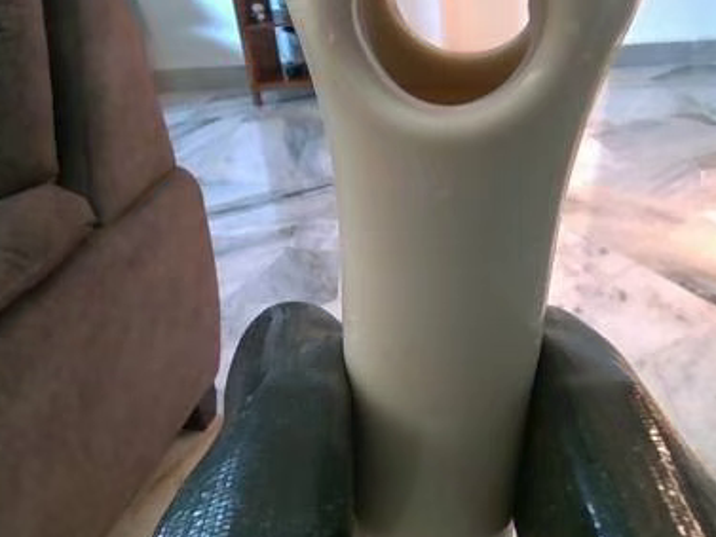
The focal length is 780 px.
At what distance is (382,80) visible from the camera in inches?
2.52

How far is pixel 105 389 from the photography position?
95.0 centimetres

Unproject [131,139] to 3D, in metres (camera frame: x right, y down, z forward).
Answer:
(-0.294, -0.168, 1.021)

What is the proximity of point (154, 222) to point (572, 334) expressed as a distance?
39.51 inches

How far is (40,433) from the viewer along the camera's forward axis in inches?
33.62

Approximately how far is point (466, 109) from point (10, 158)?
0.928 meters

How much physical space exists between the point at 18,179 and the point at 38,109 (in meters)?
0.084

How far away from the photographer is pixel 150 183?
3.477ft

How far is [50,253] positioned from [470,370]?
877 millimetres

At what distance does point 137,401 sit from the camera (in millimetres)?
1018

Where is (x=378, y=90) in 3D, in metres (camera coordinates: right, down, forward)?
(0.002, -0.014, 0.063)

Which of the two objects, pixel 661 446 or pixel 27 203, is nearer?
pixel 661 446

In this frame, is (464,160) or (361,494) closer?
(464,160)

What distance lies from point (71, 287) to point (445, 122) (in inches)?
35.38

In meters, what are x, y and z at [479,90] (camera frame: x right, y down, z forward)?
(0.012, -0.017, 0.075)

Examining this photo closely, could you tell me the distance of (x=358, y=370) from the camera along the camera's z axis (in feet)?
0.261

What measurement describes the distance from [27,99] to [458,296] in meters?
0.928

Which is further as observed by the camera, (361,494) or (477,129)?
(361,494)

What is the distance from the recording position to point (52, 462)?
2.856 ft

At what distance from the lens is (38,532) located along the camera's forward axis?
2.822 ft

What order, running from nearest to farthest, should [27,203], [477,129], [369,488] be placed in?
1. [477,129]
2. [369,488]
3. [27,203]

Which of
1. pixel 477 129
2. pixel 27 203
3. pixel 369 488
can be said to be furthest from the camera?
pixel 27 203

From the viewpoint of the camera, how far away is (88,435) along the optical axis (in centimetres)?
92.5
